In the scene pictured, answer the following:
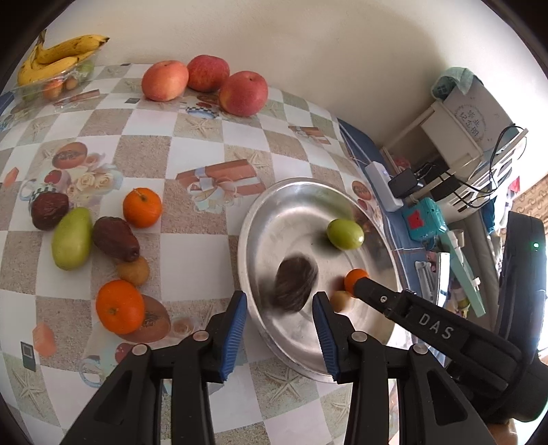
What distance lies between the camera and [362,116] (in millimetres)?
491

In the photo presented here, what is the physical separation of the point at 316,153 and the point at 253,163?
0.434 feet

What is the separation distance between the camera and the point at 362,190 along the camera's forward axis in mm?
347

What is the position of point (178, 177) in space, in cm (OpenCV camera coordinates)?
(-10.3, -6.6, 19.5)

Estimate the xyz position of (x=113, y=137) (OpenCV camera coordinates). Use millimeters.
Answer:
(-190, -120, 166)

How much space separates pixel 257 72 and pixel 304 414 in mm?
572

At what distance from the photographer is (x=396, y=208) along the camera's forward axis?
394mm

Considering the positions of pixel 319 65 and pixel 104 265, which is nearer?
pixel 104 265

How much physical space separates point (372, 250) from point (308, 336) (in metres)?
0.161

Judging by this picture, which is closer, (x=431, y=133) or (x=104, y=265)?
(x=104, y=265)

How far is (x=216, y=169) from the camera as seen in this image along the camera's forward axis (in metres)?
0.220

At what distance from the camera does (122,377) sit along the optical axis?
0.045 metres

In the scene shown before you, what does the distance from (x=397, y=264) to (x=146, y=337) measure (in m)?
0.373

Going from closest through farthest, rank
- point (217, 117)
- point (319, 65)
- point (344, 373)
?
point (344, 373)
point (217, 117)
point (319, 65)

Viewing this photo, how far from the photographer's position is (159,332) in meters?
0.136

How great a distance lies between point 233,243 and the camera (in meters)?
0.201

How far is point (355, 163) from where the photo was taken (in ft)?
1.315
